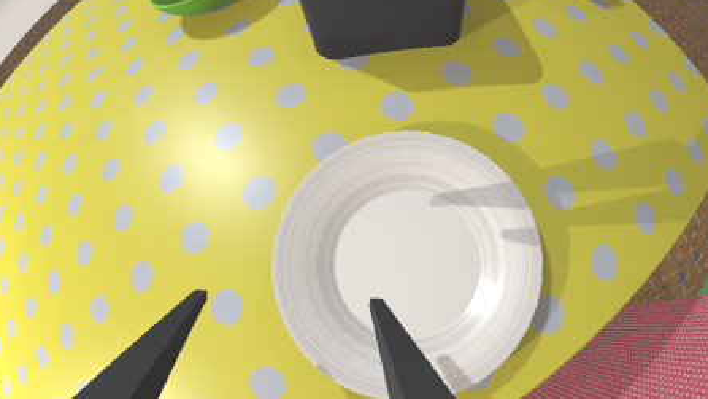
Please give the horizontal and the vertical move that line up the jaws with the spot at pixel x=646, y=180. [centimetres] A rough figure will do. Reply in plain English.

To face the spot at pixel x=646, y=180 head-on, the hand should translate 26cm to the right and 6cm up.

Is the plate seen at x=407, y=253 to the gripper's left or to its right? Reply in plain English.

In the photo, the plate seen at x=407, y=253 is found to the right of the gripper.

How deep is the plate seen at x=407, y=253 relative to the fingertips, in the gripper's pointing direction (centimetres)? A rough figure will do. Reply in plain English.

To be level with the plate seen at x=407, y=253, the gripper must still advance 6cm.

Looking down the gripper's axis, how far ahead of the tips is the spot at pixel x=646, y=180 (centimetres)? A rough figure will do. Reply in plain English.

Ignoring sideways offset, the spot at pixel x=646, y=180 is ahead of the fingertips along the approach axis by 5cm.

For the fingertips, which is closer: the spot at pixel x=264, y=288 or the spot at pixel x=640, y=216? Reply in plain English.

Measured against the spot at pixel x=264, y=288 and the spot at pixel x=640, y=216, the gripper tips sit closer to the spot at pixel x=264, y=288.

